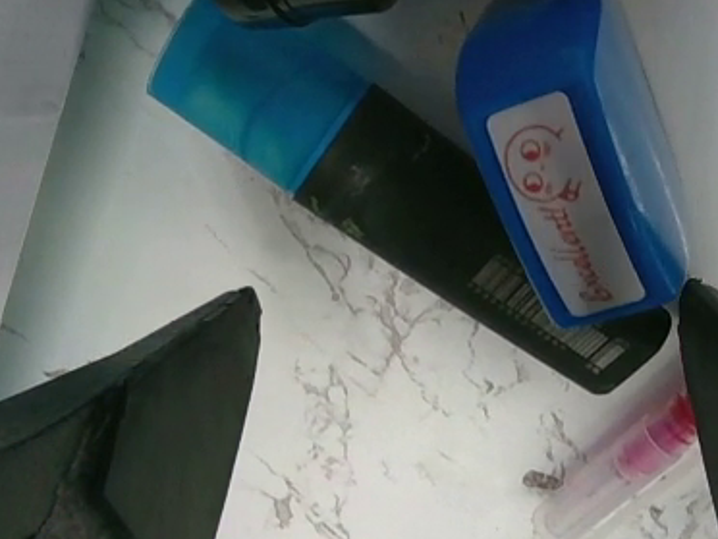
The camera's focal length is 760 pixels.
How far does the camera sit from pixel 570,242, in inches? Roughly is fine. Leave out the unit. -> 3
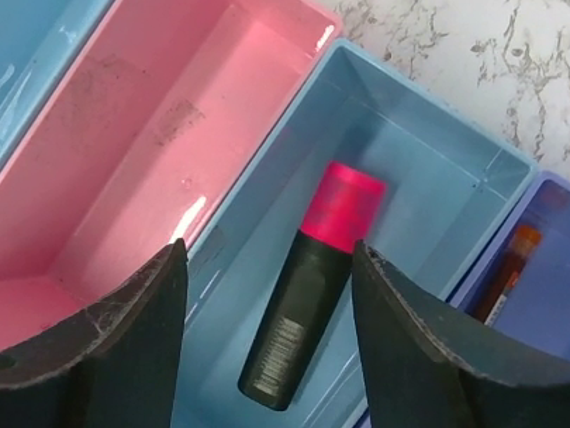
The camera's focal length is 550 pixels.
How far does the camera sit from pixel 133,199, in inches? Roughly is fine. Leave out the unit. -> 10
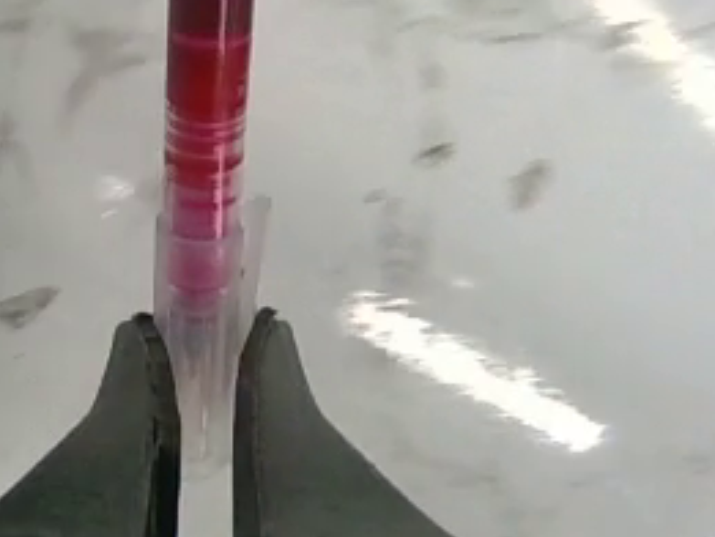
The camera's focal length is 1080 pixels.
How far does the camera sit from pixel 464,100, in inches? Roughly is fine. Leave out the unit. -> 8
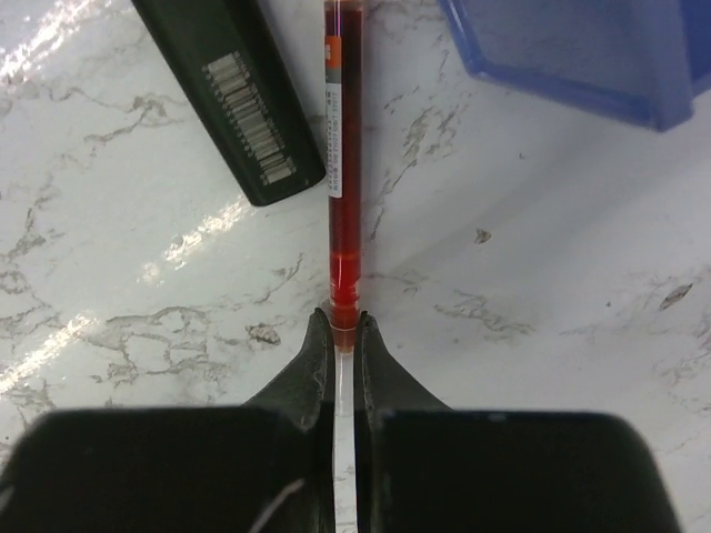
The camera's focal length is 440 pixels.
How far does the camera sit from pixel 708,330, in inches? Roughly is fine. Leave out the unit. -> 7
